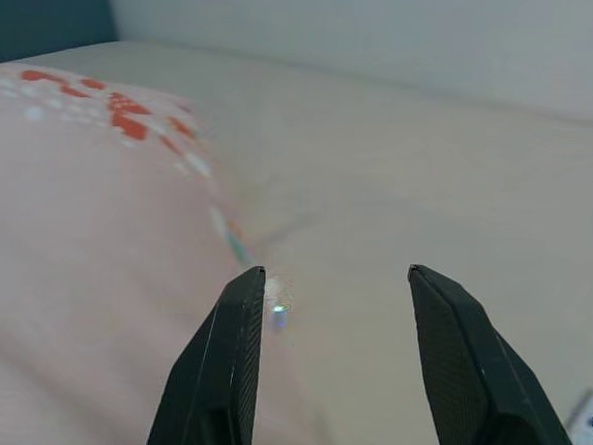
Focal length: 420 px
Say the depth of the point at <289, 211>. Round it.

Roughly 48 centimetres.

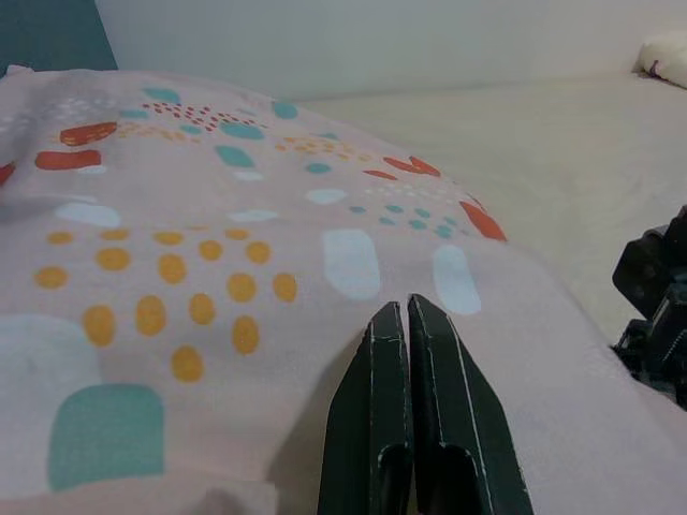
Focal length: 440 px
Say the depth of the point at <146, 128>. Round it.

Roughly 22 centimetres.

